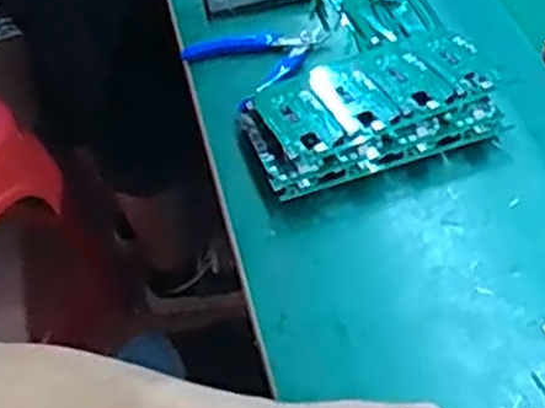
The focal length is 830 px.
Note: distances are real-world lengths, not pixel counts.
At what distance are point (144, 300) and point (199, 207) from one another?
0.181m

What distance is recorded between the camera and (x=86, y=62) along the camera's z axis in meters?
1.257

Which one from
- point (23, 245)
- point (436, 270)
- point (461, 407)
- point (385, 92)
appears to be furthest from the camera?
point (23, 245)

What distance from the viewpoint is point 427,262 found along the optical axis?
0.588m

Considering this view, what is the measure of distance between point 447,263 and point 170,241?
0.891 m

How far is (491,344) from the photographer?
1.774 ft

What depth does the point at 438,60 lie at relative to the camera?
67.5 cm

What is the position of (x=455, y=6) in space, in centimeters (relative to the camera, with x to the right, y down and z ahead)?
(17.2, -18.5, 76.5)

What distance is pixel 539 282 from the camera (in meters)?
0.567

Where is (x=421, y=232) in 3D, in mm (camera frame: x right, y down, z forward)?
(109, 21, 603)

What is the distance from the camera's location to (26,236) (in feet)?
4.630

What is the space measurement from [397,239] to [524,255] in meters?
0.090

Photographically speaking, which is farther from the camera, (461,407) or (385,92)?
(385,92)

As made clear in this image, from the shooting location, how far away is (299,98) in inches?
26.21

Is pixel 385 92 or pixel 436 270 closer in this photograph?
pixel 436 270

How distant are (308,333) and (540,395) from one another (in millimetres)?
152

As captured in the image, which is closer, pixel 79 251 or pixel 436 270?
pixel 436 270

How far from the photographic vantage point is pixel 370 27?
752 mm

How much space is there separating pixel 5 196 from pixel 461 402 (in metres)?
0.780

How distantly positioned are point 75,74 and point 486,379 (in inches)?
36.07

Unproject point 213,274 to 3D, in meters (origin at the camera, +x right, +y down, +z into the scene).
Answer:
(-0.097, 0.116, 1.393)

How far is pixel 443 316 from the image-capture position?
22.05 inches

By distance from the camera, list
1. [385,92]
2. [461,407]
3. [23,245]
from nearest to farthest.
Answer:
[461,407] < [385,92] < [23,245]
